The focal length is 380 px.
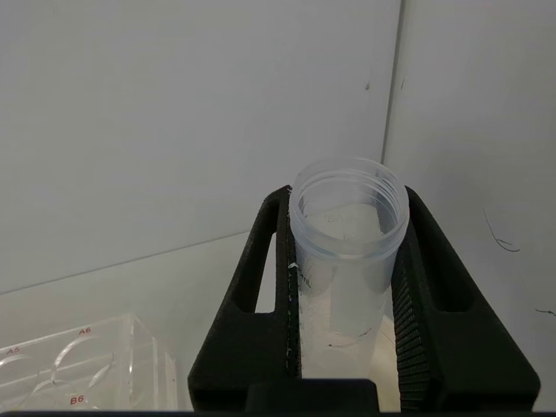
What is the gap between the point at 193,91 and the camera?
240mm

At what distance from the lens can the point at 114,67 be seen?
0.720 ft

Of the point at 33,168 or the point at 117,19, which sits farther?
the point at 33,168

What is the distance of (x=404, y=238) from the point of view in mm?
136

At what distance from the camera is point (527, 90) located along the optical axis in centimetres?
14.9

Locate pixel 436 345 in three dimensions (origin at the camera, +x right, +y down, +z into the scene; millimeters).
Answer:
(42, 36, 95)

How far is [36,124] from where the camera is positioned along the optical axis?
23.2 centimetres

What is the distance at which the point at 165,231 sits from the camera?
320 millimetres

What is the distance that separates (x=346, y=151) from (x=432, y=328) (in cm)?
22.0

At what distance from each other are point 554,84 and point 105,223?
0.961ft

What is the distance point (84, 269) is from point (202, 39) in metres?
0.22

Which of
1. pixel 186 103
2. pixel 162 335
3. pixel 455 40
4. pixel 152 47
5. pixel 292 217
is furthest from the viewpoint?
pixel 162 335

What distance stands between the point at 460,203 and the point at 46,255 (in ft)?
1.00

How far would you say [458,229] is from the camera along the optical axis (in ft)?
0.74

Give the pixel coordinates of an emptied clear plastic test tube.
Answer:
(346,255)

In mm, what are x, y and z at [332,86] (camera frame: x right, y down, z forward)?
(38, -84, 259)

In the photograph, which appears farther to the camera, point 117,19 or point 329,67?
point 329,67

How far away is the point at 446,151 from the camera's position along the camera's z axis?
0.22m
